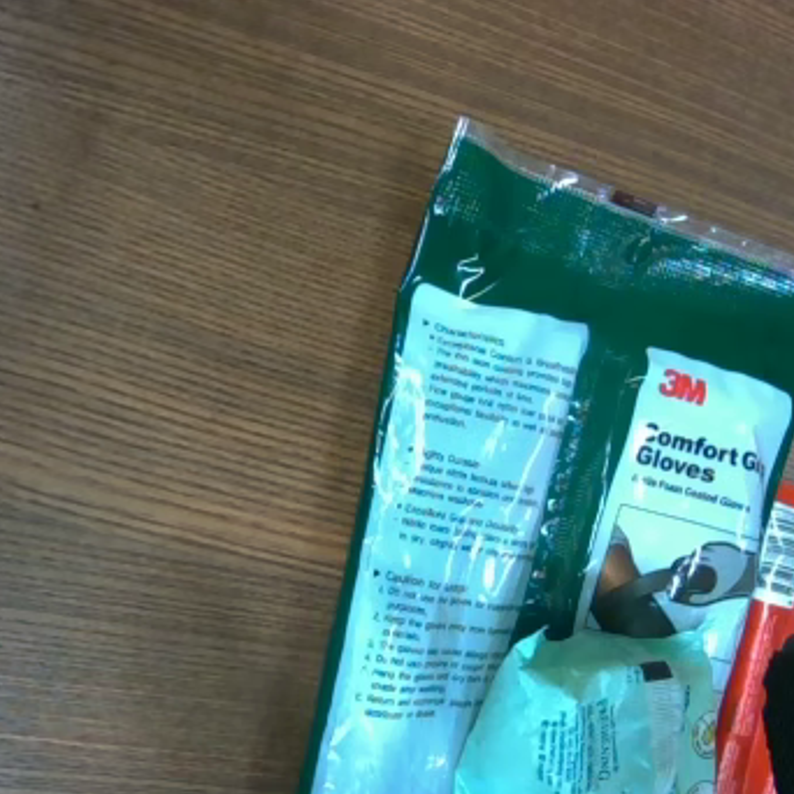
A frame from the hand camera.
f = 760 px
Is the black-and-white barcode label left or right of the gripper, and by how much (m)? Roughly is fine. To be in line with the black-and-white barcode label, the fingertips should slide 0.13m to the right.
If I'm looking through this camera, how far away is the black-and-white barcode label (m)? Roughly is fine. The range from the camera to the black-and-white barcode label is 0.24m.
